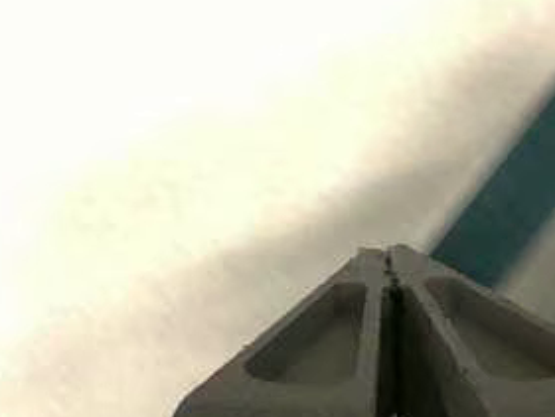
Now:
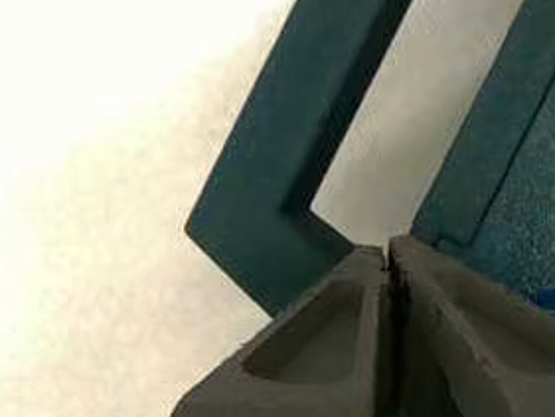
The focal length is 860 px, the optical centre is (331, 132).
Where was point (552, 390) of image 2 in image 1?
on the gripper
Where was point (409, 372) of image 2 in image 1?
on the gripper
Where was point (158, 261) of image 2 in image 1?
out of view
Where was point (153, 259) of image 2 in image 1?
out of view
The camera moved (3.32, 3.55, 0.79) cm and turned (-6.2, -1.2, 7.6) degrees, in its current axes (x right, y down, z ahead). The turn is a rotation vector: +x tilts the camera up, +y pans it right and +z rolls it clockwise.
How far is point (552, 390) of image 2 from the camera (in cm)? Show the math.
Same point in image 1: it moves with the camera, so can't triangulate
Estimated depth ≈ 8.5 cm
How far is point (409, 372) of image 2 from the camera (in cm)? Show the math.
Same point in image 1: it moves with the camera, so can't triangulate
Estimated depth ≈ 12.5 cm
